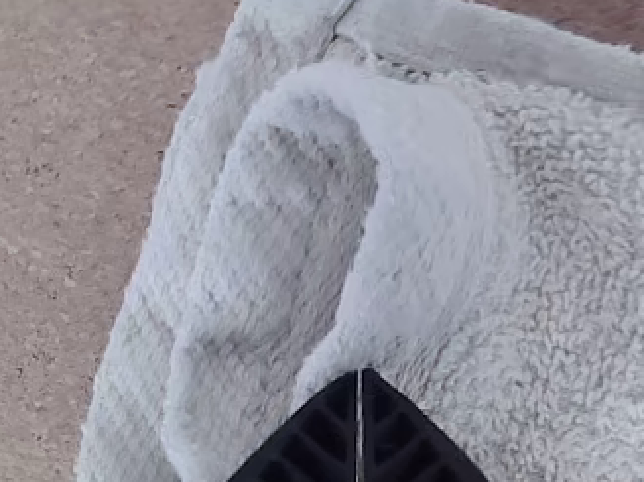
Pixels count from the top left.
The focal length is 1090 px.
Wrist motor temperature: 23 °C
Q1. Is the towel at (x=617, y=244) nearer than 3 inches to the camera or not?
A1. No

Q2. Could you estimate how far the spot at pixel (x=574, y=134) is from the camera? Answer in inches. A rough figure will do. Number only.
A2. 6

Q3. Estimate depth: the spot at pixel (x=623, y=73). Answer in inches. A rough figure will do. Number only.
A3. 6

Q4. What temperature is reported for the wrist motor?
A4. The wrist motor temperature is reported as 23 °C.

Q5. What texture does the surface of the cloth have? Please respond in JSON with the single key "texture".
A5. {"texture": "fluffy, looped terry"}

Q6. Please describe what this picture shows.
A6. The picture shows a pale, partly folded towel lying on a brown speckled surface, with the tip of a black gripper at the bottom edge.

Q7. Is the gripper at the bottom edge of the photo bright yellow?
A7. No, the gripper at the bottom edge is black.

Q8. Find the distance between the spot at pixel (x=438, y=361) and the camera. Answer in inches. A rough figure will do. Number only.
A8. 6

